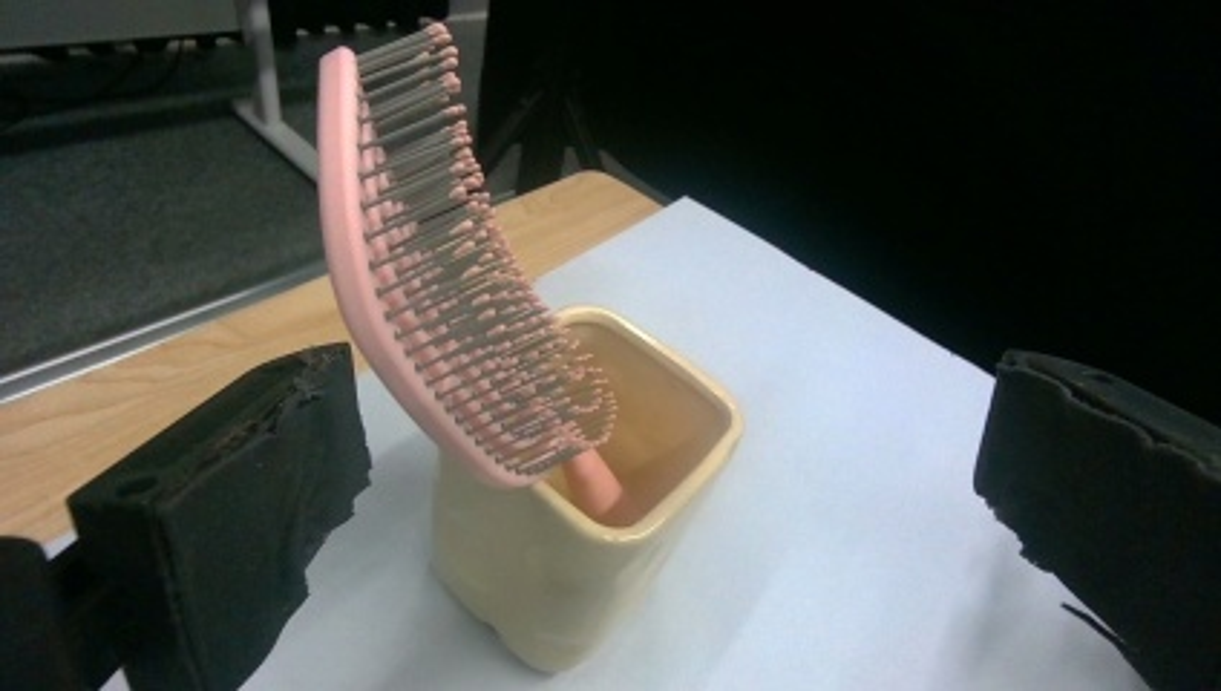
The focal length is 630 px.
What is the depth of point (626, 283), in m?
0.439
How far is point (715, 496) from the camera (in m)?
0.325
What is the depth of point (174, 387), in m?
0.317
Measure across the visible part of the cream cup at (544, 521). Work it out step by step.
True span: about 12.7 cm
Edges: (471, 610), (681, 358)
Span in pixels = sqrt((681 - 471)^2 + (610 - 358)^2) = 328 px
